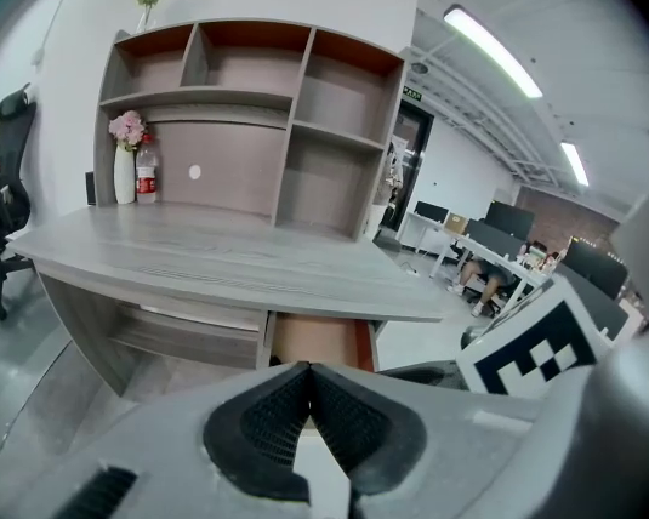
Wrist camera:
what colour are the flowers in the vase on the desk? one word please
pink
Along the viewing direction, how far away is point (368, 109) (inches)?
19.2in
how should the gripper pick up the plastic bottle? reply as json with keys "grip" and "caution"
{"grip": "close gently around the middle of the body and keep it upright", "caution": "don't squeeze hard, and avoid knocking the vase beside it"}
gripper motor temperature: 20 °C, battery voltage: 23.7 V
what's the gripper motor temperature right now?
20 °C
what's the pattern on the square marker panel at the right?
it has a blocky black and white checkered pattern.
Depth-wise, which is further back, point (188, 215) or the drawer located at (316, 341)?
point (188, 215)
